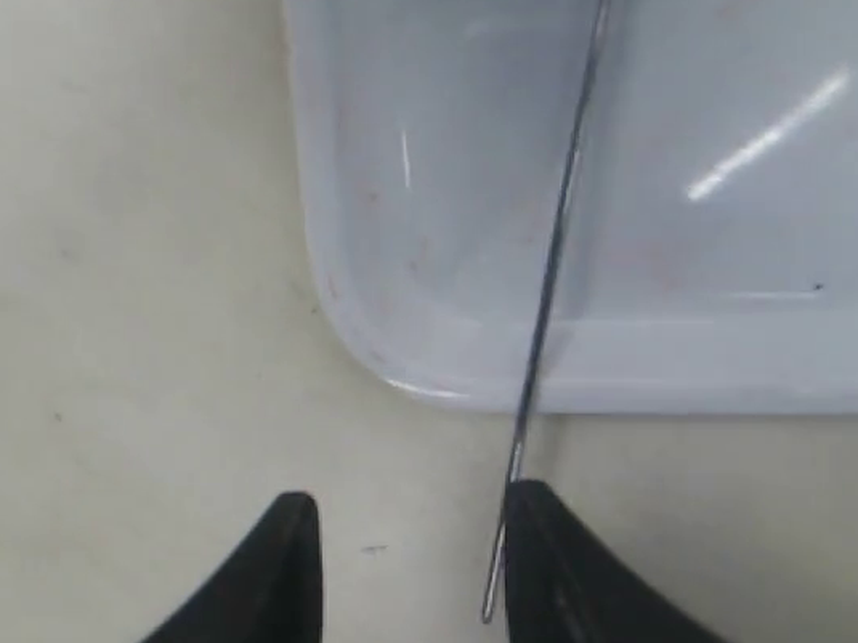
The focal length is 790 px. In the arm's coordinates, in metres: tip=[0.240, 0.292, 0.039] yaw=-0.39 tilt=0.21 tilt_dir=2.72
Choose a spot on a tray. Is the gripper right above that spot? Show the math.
Tray: pixel (738, 278)
Spot straight below the gripper: (454, 426)
Error right in the image ~ 0.049 m
Error up in the image ~ 0.035 m
Image right, in the arm's axes = (cos(yaw), sin(yaw)) = (cos(-0.39), sin(-0.39)) = (0.925, -0.380)
Image up, in the arm's axes = (-sin(yaw), cos(yaw)) = (0.380, 0.925)
Move = error right * image right + error up * image up = 0.049 * (0.925, -0.380) + 0.035 * (0.380, 0.925) = (0.059, 0.014) m
New position = tip + move = (0.240, 0.292) + (0.059, 0.014) = (0.299, 0.306) m
Length of the move = sqrt(0.059**2 + 0.014**2) = 0.061 m
Lined up (within 0.02 m)? 0.061 >= 0.02, so no
